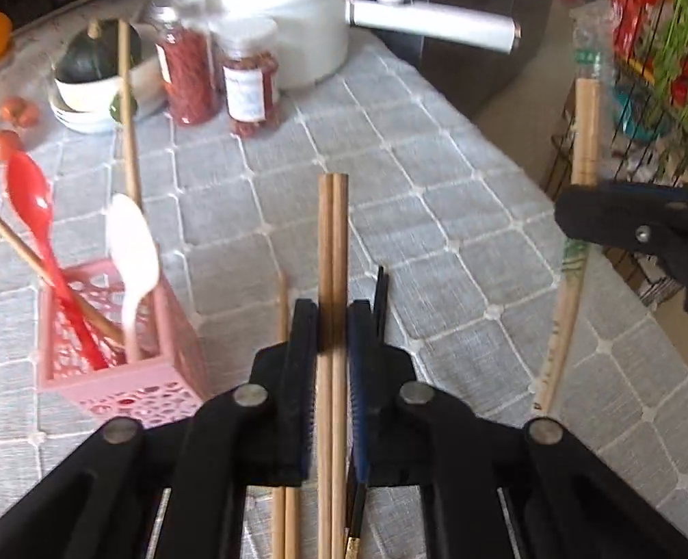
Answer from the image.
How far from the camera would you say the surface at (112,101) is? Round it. It's roughly 0.35 m from the lens.
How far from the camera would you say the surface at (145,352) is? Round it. It's roughly 0.21 m from the lens.
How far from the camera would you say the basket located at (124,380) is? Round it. It's roughly 0.18 m from the lens.
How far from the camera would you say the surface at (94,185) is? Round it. It's roughly 0.37 m from the lens.
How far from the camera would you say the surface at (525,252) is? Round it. It's roughly 0.34 m from the lens.
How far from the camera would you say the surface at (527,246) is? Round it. It's roughly 0.35 m from the lens.
